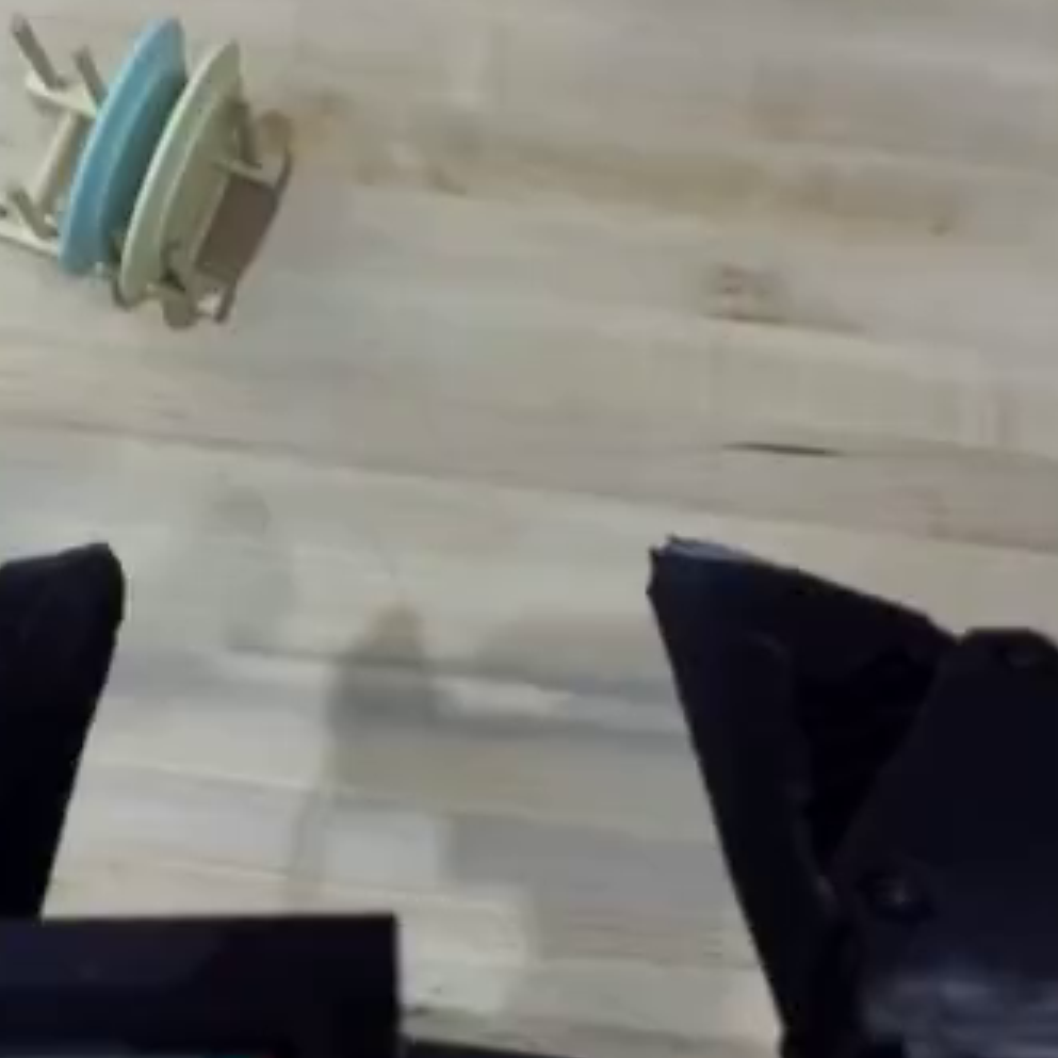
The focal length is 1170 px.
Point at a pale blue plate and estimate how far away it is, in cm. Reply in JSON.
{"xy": [148, 87], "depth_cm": 45.1}
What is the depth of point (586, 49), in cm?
56.4
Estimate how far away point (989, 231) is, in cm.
54.9
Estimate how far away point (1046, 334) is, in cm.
54.2
